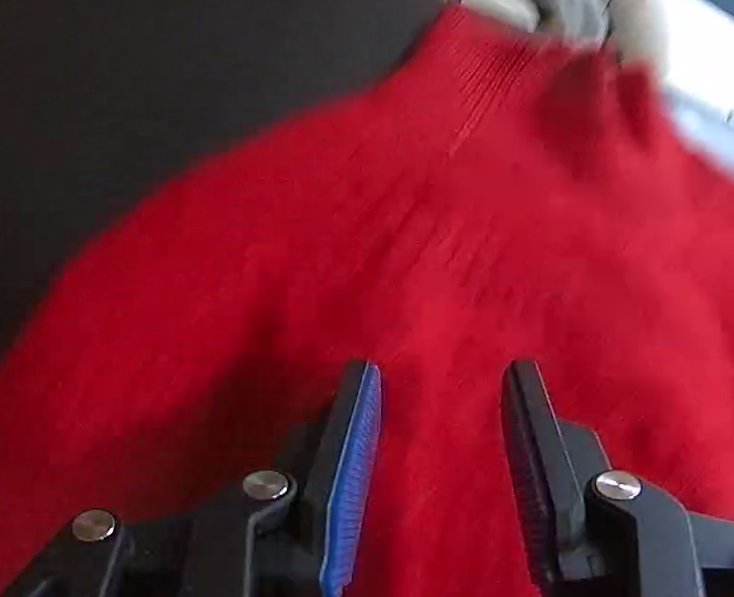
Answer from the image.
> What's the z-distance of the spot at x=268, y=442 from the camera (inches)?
5.5
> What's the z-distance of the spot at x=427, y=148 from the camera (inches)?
8.2
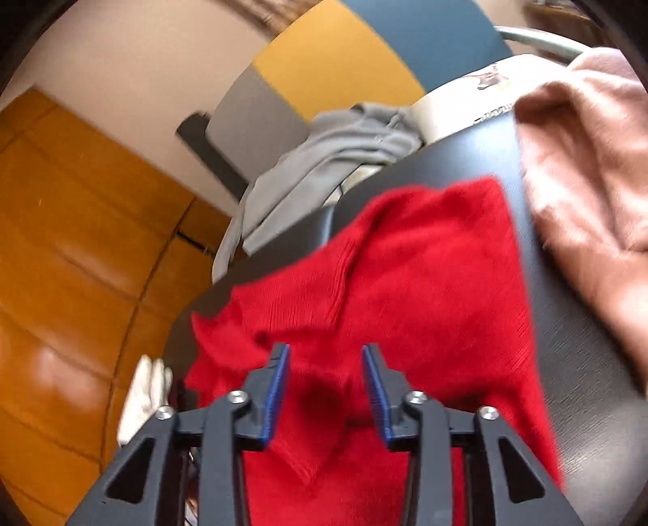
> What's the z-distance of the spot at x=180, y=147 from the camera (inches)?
41.1
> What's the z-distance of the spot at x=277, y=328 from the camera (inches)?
9.4
